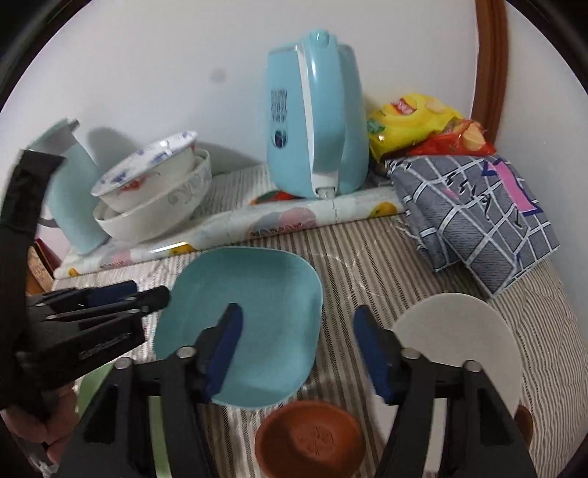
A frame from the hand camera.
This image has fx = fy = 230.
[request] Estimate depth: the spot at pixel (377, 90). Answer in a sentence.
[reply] Its depth is about 32.1cm.
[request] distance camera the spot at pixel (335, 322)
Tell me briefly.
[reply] 19.1cm from the camera.
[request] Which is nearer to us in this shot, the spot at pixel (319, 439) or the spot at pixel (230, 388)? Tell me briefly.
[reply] Should be the spot at pixel (319, 439).
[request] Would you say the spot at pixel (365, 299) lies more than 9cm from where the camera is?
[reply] Yes.
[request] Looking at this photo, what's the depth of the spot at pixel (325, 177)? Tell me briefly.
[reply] 25.5cm, roughly.
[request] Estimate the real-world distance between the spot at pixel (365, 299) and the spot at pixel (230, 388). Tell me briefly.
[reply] Roughly 14.2cm in a straight line.
